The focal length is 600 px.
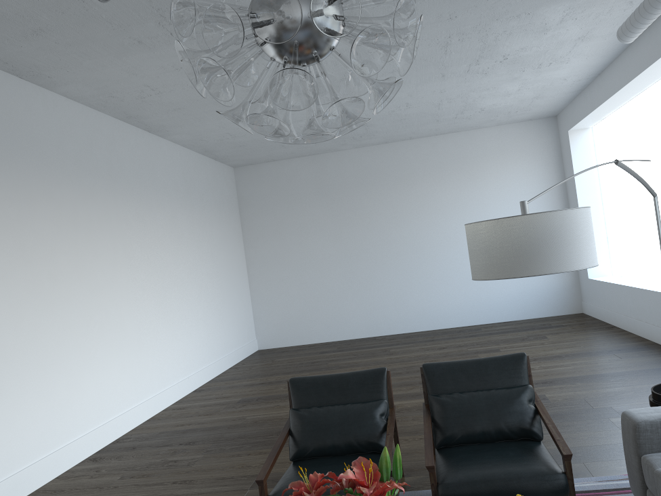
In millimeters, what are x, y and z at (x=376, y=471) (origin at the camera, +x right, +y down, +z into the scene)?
(105, 513, 1376)

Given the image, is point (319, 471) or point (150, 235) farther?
point (150, 235)

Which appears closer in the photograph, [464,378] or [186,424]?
[464,378]

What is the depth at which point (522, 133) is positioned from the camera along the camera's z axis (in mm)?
9844

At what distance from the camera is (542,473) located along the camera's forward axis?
2.75 meters

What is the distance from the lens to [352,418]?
11.4 feet

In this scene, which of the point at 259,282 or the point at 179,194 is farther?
the point at 259,282

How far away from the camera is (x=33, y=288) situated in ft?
15.7

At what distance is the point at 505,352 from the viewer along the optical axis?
731 centimetres

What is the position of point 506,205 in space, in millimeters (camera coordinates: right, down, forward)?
(2910, -698, 9877)

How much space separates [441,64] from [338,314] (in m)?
5.26

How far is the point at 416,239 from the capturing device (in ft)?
33.2

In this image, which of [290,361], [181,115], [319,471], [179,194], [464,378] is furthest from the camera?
[290,361]

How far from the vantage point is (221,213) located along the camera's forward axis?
9578 mm

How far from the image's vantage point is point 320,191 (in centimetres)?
1035

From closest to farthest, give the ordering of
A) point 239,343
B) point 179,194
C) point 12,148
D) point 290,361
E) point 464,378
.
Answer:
point 464,378 → point 12,148 → point 179,194 → point 290,361 → point 239,343

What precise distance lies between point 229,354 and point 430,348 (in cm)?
301

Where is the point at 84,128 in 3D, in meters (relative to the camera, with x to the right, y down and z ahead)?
(-2.39, -1.16, 5.87)

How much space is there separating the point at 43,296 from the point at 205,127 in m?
3.28

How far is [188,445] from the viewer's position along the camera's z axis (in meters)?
5.10

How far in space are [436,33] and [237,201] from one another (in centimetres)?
599

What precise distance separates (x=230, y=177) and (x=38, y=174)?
17.6ft

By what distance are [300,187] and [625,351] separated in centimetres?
584
